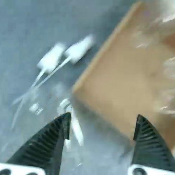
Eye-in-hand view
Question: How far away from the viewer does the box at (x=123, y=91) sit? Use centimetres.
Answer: 24.3

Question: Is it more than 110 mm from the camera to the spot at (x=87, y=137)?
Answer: yes

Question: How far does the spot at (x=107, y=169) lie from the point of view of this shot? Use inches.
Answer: 9.6

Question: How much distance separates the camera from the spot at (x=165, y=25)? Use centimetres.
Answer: 22.6

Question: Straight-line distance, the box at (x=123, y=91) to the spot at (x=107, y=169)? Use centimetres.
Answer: 11.8

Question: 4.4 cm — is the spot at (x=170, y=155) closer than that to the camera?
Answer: no

